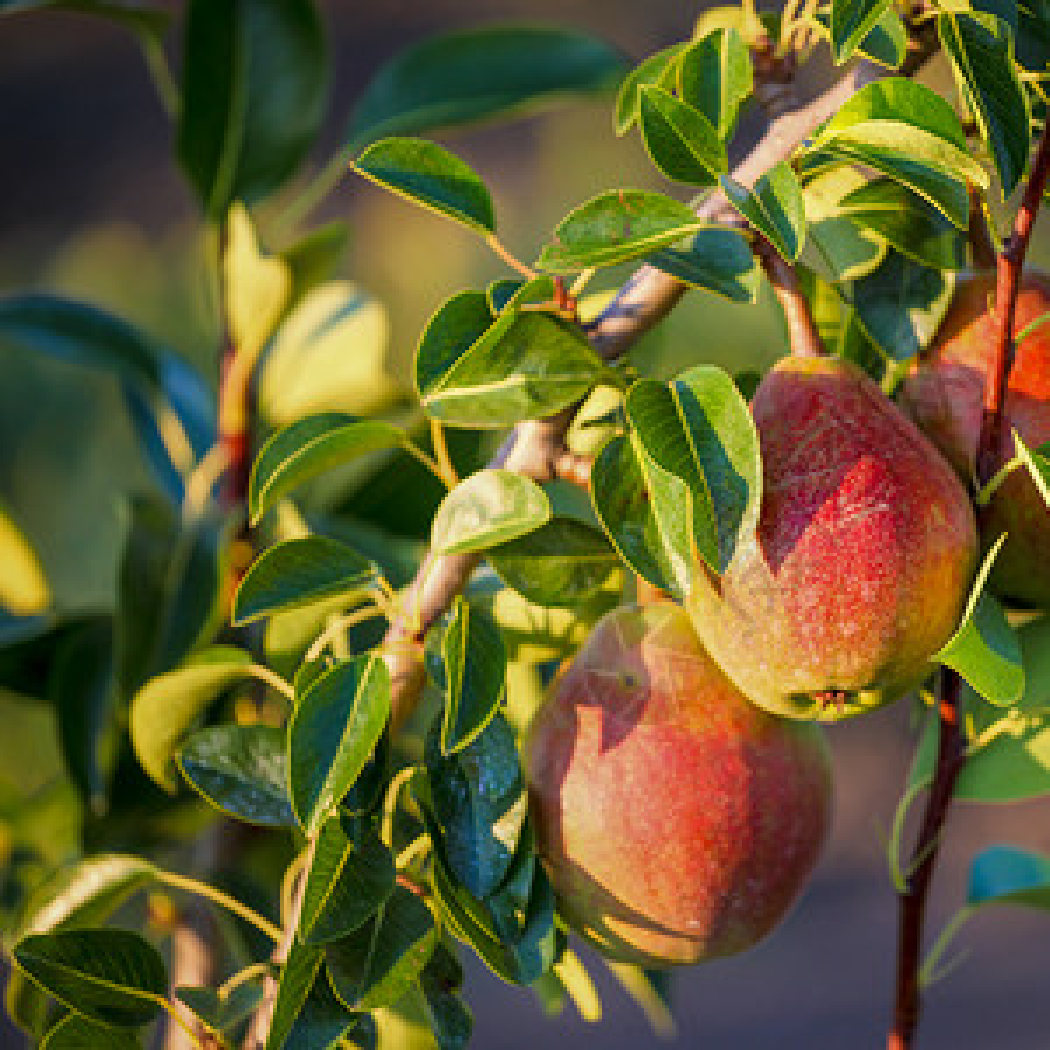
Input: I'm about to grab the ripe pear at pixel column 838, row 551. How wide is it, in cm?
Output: 6.8 centimetres.
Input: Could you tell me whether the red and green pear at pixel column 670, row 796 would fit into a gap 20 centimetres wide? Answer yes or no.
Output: Yes.
